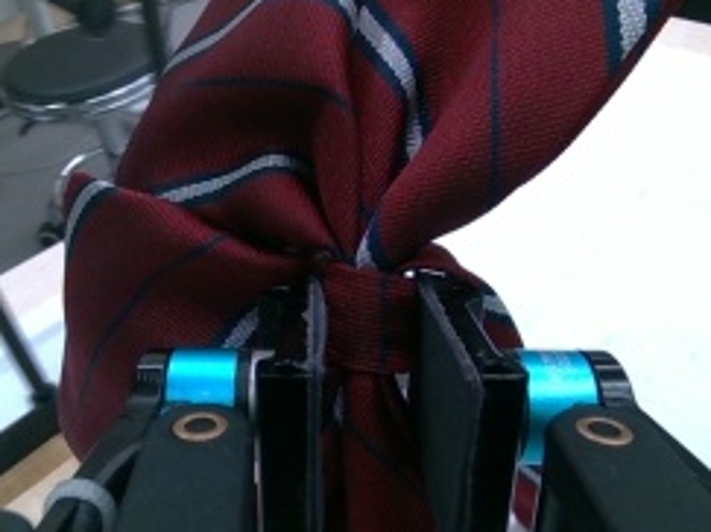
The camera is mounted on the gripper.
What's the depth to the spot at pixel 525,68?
around 8.8 cm
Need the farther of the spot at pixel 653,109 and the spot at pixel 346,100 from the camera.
the spot at pixel 653,109
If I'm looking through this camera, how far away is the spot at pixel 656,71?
around 52.1 cm
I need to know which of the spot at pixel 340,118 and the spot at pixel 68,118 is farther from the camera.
the spot at pixel 68,118
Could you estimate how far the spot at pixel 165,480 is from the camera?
around 5.9 cm
